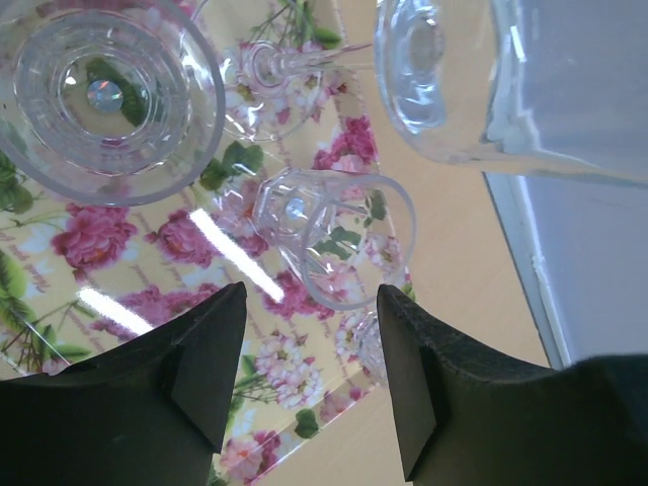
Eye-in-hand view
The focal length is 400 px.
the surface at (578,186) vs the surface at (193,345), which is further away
surface at (578,186)
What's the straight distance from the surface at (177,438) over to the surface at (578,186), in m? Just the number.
0.339
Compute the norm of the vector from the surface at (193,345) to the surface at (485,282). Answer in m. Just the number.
0.334
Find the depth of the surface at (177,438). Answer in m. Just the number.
0.084
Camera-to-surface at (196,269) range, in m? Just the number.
0.217
